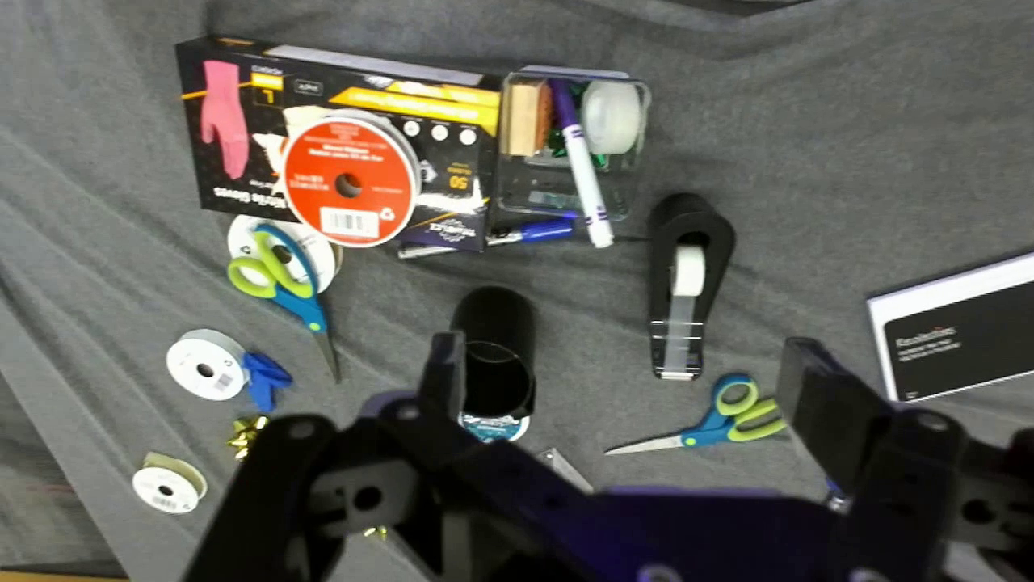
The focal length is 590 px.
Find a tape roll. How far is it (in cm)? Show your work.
Pixel: (206, 354)
Opposite edges: (176, 342), (243, 386)
Size in the image = sqrt((243 - 176)**2 + (386 - 342)**2) = 80 px
True size ~ 8.2 cm
Depth = focal length * true size / size in the image = 590 * 8.2 / 80 = 60.5 cm
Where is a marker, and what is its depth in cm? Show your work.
Pixel: (586, 184)
Opposite edges: (555, 79), (604, 246)
Size in the image = sqrt((604 - 555)**2 + (246 - 79)**2) = 174 px
True size ~ 13.3 cm
Depth = focal length * true size / size in the image = 590 * 13.3 / 174 = 45.1 cm
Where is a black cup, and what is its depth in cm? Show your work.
Pixel: (493, 316)
Opposite edges: (492, 287), (494, 417)
Size in the image = sqrt((494 - 492)**2 + (417 - 287)**2) = 130 px
True size ~ 12.0 cm
Depth = focal length * true size / size in the image = 590 * 12.0 / 130 = 54.5 cm
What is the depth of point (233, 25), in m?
0.470
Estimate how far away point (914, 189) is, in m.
0.484
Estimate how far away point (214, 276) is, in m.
0.593
